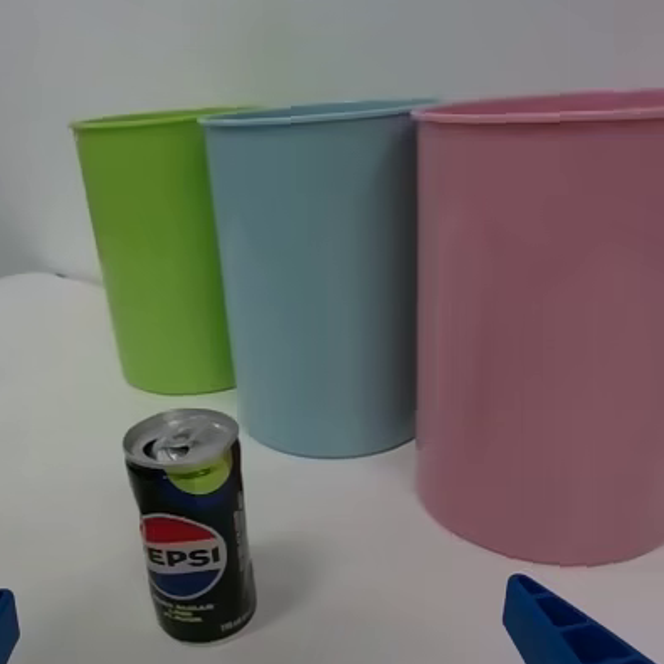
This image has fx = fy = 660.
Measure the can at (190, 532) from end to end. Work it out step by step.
Real size ≈ 11.0 cm
Edges: (178, 411), (202, 640)
Size in the image = √((202 - 178)² + (640 - 411)²) = 230 px
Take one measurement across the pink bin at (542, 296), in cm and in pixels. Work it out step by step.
Real size ≈ 26.3 cm
Edges: (542, 96), (542, 560)
Size in the image = 560 - 96 = 464 px
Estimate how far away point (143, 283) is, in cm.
53.3
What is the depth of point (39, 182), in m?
0.928
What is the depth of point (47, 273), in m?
1.014
